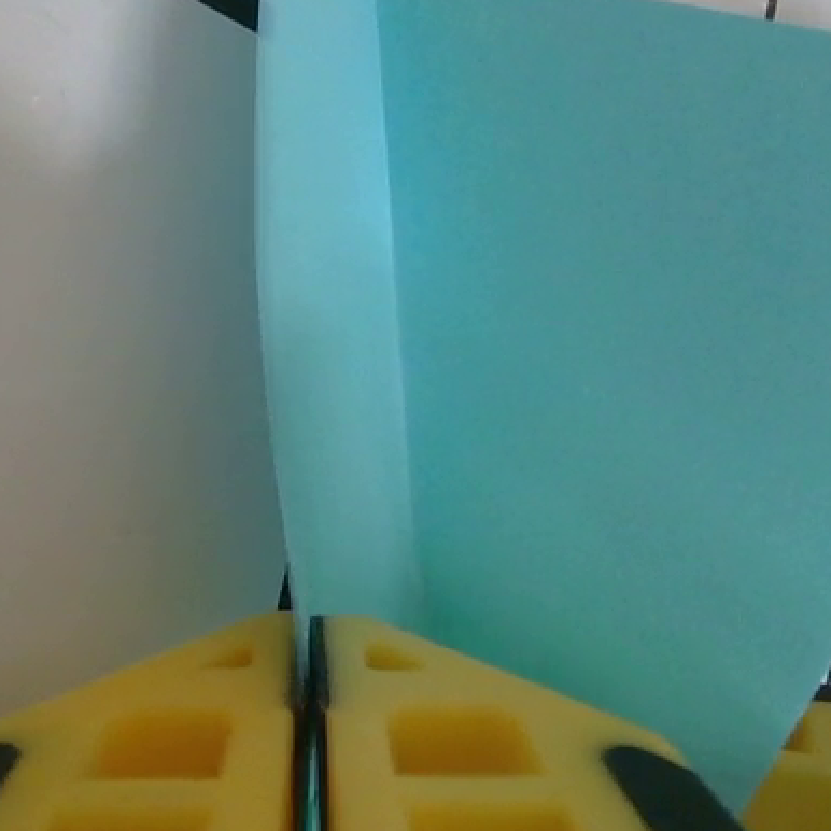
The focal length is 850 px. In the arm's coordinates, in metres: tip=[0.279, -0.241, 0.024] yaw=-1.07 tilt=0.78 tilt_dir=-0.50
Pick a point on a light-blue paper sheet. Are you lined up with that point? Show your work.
Light-blue paper sheet: pixel (627, 272)
Where the gripper would land if lowered straight down: (228, 610)
Offset right in the image: about 0.041 m
Offset up in the image: about 0.042 m
Image right, in the arm's axes = (cos(yaw), sin(yaw)) = (cos(-1.07), sin(-1.07)) = (0.480, -0.877)
Image up, in the arm's axes = (-sin(yaw), cos(yaw)) = (0.877, 0.480)
Move = offset right * image right + offset up * image up = 0.041 * (0.480, -0.877) + 0.042 * (0.877, 0.480) = (0.057, -0.016) m
Target = tip + move = (0.279, -0.241) + (0.057, -0.016) = (0.336, -0.257) m
Length of the move = sqrt(0.057^2 + (-0.016)^2) = 0.059 m
Lined up (within 0.02 m)? 0.059 >= 0.02, so no
